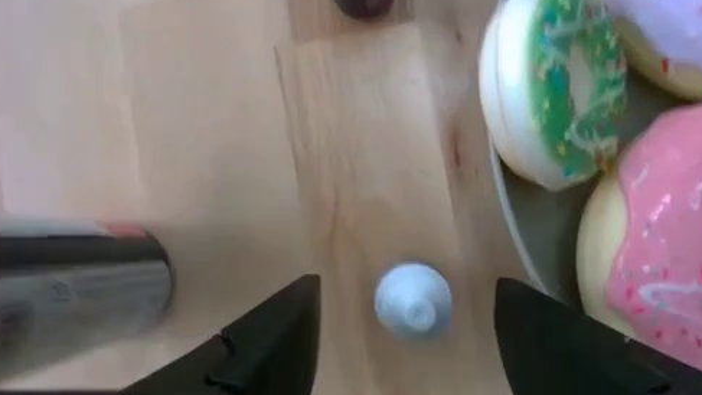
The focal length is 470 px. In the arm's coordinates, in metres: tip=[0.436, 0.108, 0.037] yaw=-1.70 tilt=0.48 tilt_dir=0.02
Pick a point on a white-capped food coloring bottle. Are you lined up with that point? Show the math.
White-capped food coloring bottle: pixel (412, 300)
Going straight down, the gripper lands at: (417, 301)
Error right in the picture ≈ -0.001 m
Error up in the picture ≈ 0.001 m
Picture right, in the arm's axes = (cos(yaw), sin(yaw)) = (cos(-1.70), sin(-1.70)) = (-0.129, -0.992)
Picture up, in the arm's axes = (-sin(yaw), cos(yaw)) = (0.992, -0.129)
Move = error right × picture right + error up × picture up = -0.001 × (-0.129, -0.992) + 0.001 × (0.992, -0.129) = (0.001, 0.001) m
Target = tip + move = (0.436, 0.108) + (0.001, 0.001) = (0.437, 0.109) m
Distance to move = √(0.001² + 0.001²) = 0.001 m
Lined up (within 0.02 m)? 0.001 < 0.02, so yes
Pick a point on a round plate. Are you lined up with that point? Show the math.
Round plate: pixel (531, 238)
Going straight down, the gripper lands at: (417, 301)
Error right in the picture ≈ 0.027 m
Error up in the picture ≈ 0.015 m
Picture right, in the arm's axes = (cos(yaw), sin(yaw)) = (cos(-1.70), sin(-1.70)) = (-0.129, -0.992)
Picture up, in the arm's axes = (-sin(yaw), cos(yaw)) = (0.992, -0.129)
Move = error right × picture right + error up × picture up = 0.027 × (-0.129, -0.992) + 0.015 × (0.992, -0.129) = (0.011, -0.029) m
Target = tip + move = (0.436, 0.108) + (0.011, -0.029) = (0.447, 0.079) m
Distance to move = √(0.011² + (-0.029)²) = 0.031 m
Lined up (within 0.02 m)? 0.031 ≥ 0.02, so no
